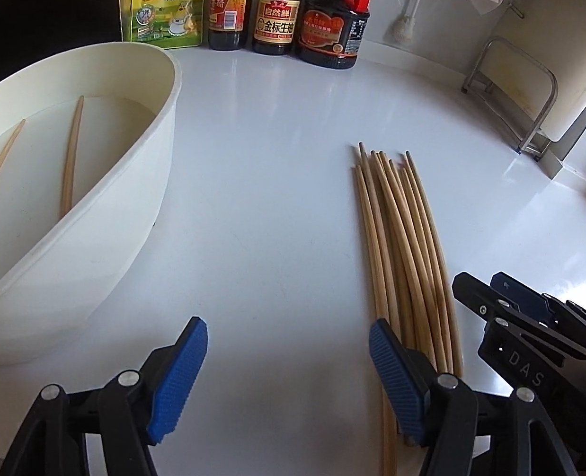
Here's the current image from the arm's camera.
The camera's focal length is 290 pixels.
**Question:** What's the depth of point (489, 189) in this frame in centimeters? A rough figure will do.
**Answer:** around 28 cm

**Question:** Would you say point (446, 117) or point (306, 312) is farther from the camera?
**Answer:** point (446, 117)

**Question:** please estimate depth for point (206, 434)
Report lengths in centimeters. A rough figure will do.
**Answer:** around 11 cm

